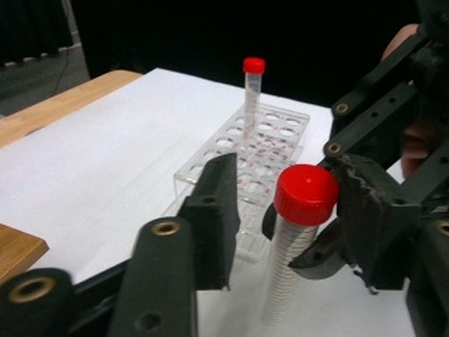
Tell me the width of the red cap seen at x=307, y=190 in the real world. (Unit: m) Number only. 0.020
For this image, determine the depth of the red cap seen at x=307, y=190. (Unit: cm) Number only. 10.3
